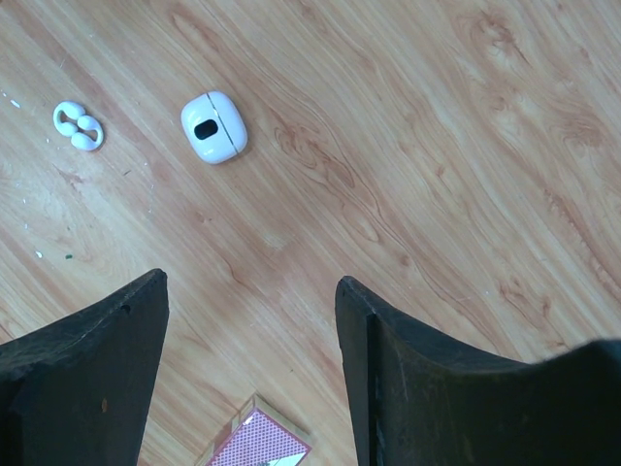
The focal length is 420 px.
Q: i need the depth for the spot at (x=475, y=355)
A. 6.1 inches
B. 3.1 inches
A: B
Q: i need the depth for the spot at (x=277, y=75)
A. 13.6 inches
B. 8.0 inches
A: A
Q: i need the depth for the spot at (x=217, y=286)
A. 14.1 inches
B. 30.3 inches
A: A
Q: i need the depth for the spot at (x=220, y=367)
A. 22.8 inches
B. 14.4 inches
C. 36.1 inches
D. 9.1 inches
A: B
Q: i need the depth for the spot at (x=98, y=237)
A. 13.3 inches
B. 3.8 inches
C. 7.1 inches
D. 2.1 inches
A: A
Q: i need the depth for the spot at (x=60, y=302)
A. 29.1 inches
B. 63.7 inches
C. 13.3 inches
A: C
